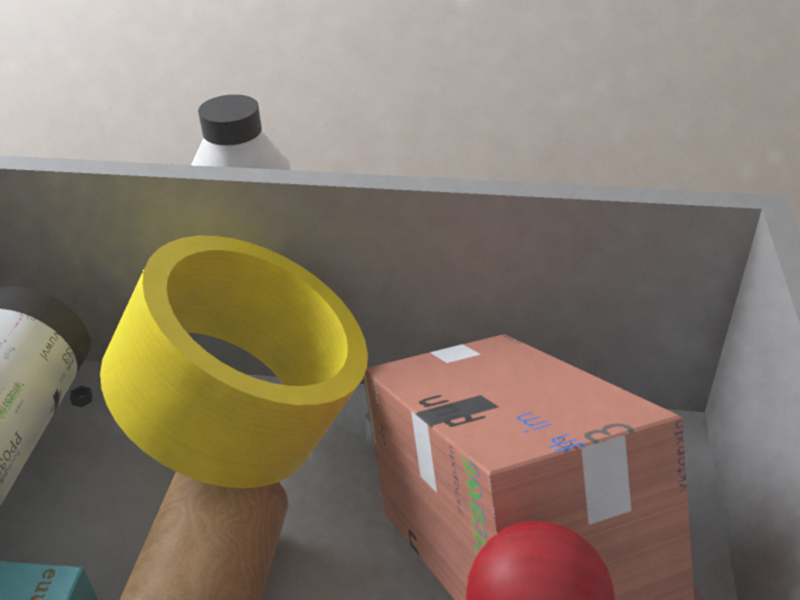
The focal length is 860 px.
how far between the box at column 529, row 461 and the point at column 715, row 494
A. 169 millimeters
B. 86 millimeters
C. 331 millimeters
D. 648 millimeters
A.
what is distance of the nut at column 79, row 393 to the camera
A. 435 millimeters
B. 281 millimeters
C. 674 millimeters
A.
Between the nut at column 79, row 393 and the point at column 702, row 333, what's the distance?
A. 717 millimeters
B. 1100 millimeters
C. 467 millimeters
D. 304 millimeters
D.
